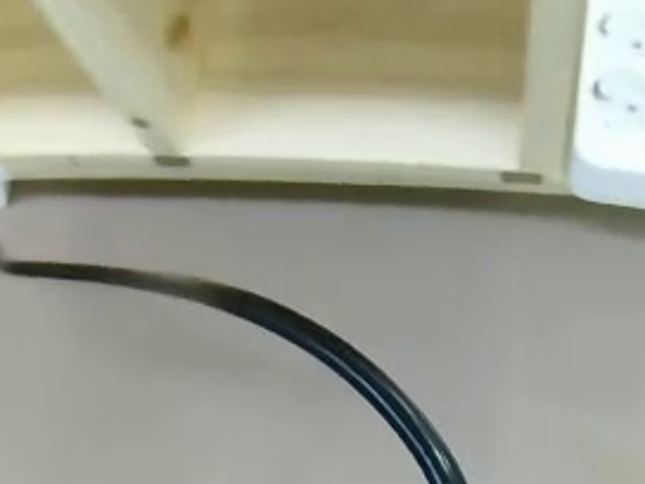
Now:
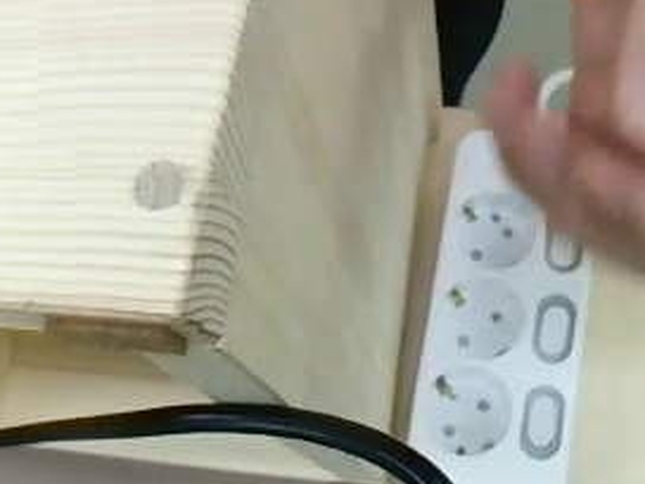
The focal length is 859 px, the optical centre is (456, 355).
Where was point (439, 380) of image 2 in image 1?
[595, 86]
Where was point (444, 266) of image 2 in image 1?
[594, 1]
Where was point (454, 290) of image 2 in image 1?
[603, 18]
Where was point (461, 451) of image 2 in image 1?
[623, 128]
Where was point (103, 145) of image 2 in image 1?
out of view
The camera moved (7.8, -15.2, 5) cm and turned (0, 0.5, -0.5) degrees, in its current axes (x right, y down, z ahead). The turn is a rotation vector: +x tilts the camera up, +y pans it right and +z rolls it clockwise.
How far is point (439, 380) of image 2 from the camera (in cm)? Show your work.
In image 1: (595, 86)
Lens distortion: too large to triangulate
Depth by eye ≈ 37.5 cm
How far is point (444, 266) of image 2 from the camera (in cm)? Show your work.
In image 1: (594, 1)
Lens distortion: too large to triangulate
Depth by eye ≈ 39.1 cm
